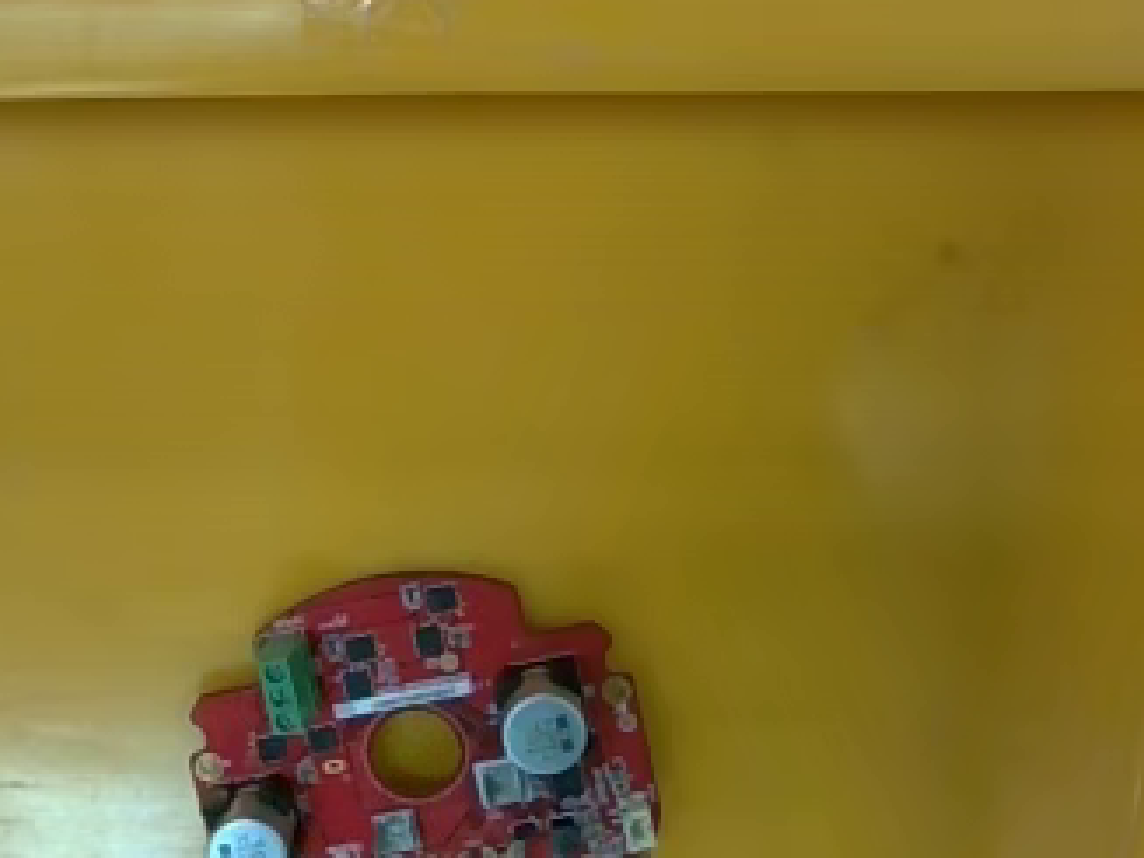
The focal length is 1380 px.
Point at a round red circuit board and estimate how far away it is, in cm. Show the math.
Position in the image: (421, 779)
Edge pixels: (211, 834), (645, 737)
Apparent size = √((645 - 211)² + (834 - 737)²) = 445 px
Real size ≈ 8.7 cm
Depth = focal length × real size / apparent size = 1380 × 8.7 / 445 = 27.0 cm
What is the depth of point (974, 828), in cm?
28.8
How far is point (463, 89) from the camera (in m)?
0.185
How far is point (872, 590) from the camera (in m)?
0.273
